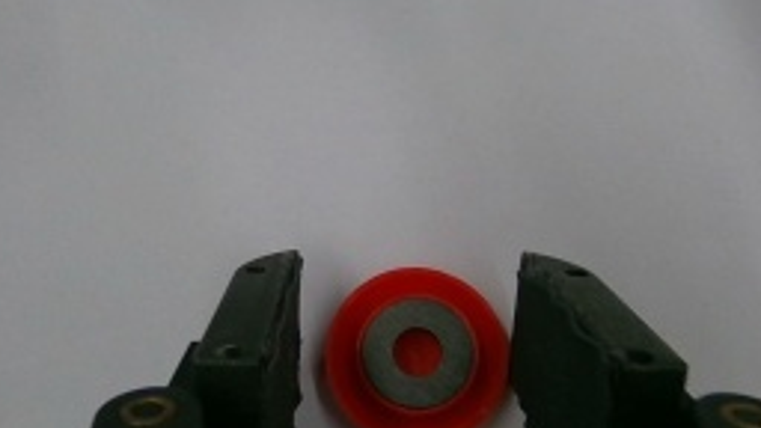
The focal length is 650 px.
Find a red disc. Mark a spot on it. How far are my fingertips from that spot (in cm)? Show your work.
Where the fingertips would meet: pixel (394, 305), depth ≈ 11.2 cm
Red disc: pixel (408, 426), depth ≈ 10.1 cm
Ahead = object depth − fingertip depth = 10.1 − 11.2 = -1.1 cm
Right of the fingertips ≈ 0.1 cm
Down from the fingertips ≈ 1.8 cm
Total distance = √(ahead² + right² + down²) = √((-1.1)² + 0.1² + 1.8²) = 2.1 cm
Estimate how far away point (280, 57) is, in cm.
13.1
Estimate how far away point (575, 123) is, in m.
0.125
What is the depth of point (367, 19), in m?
0.134
